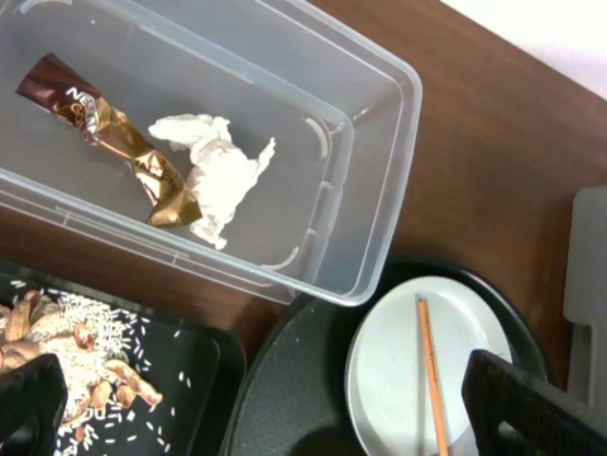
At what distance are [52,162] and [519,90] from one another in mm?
524

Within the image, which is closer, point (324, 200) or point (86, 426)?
point (86, 426)

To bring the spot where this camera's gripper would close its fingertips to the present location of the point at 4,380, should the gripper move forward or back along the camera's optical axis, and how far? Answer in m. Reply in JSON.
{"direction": "back", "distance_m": 0.022}

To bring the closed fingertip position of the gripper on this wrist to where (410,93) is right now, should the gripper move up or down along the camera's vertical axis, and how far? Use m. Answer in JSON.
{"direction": "up", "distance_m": 0.134}

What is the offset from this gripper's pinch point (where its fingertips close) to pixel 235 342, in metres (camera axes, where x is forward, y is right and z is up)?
(0.221, -0.044, -0.055)

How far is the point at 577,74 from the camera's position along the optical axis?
1.849ft

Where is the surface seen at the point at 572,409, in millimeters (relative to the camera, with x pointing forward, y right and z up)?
(69, 43, -29)

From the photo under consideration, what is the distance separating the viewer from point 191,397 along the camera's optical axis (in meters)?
0.311

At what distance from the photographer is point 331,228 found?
14.45 inches

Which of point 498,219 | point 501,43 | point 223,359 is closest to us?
point 223,359

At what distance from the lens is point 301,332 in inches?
14.06

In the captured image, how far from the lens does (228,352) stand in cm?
32.3

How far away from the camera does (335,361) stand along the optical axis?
368 mm

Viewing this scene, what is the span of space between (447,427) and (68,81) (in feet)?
1.441

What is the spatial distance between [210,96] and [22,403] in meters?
0.314

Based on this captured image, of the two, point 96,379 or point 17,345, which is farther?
point 96,379

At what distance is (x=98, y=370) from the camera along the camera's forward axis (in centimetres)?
28.2

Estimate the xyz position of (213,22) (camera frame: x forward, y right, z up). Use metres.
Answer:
(0.325, -0.073, 0.166)

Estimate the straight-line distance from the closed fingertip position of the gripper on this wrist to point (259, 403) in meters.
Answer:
0.264

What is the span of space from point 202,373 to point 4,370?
13.6 cm

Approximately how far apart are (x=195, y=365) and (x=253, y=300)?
7.0 cm

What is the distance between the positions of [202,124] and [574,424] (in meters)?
0.292

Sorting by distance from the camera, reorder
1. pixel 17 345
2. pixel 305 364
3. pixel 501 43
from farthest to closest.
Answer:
pixel 501 43 → pixel 305 364 → pixel 17 345

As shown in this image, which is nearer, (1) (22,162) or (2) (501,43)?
(1) (22,162)

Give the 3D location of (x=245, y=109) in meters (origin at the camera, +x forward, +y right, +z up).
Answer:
(0.363, -0.052, 0.105)

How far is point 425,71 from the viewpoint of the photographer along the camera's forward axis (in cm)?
46.8

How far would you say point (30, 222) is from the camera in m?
0.281
